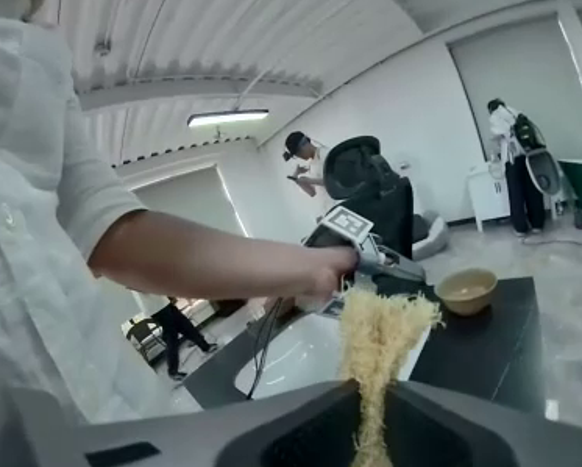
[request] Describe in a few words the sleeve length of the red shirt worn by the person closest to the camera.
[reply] The shirt is white, not red; short-sleeved.
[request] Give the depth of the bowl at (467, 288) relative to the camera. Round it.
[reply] About 0.3 meters.
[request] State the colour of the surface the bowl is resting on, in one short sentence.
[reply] The surface under the bowl is black.
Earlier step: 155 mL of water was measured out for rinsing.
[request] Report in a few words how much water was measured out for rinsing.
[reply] 155 mL of water
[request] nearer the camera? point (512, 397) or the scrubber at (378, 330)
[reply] The scrubber at (378, 330) is closer to the camera.
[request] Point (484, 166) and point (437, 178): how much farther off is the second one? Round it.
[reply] Something like 0.7 meters.
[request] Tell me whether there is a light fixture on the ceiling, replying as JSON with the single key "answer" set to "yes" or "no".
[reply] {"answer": "yes"}
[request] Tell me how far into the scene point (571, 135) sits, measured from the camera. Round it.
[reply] Roughly 1.5 meters from the viewpoint.
